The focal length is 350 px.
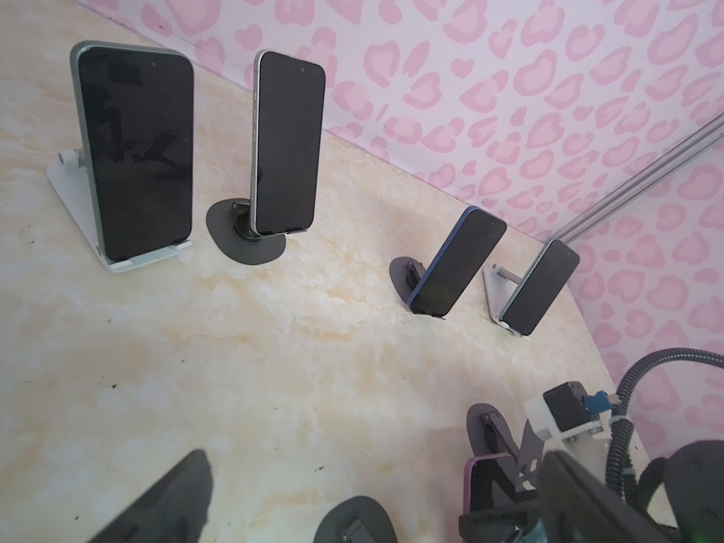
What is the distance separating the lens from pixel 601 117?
655 mm

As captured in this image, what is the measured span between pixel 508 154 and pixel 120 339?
2.292ft

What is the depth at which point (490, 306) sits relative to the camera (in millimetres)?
580

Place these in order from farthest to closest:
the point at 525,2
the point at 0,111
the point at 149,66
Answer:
the point at 525,2 → the point at 0,111 → the point at 149,66

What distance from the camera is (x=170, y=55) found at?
0.765 feet

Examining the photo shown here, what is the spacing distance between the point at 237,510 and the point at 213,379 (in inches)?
3.66

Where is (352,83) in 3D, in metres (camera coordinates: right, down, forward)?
(-0.016, -0.283, 0.563)

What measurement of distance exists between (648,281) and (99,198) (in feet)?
3.12

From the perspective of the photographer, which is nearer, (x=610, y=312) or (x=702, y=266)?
(x=702, y=266)

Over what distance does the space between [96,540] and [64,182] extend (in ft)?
1.10

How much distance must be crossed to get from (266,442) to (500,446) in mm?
290

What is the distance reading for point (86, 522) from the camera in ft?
0.71

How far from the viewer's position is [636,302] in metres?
0.75

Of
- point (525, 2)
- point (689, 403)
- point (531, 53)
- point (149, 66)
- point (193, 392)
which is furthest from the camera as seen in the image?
point (689, 403)

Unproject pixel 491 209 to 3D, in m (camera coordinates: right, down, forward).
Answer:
(0.307, -0.138, 0.817)

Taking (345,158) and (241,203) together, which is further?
(345,158)

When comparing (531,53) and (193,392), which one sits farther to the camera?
(531,53)

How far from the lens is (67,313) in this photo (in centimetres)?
26.5

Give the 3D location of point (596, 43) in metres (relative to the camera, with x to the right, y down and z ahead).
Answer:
(0.381, -0.345, 0.552)

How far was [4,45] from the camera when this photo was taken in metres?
0.35

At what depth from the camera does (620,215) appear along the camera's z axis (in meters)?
0.81

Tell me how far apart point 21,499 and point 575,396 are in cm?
37.6

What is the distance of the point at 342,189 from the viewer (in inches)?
20.72
